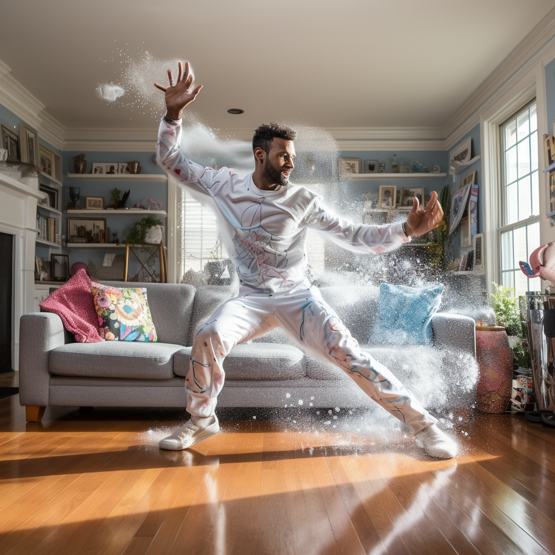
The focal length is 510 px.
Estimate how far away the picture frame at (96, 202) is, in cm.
638.3
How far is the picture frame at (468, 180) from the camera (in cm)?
540.2
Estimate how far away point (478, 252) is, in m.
5.207
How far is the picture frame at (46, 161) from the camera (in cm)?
596.5
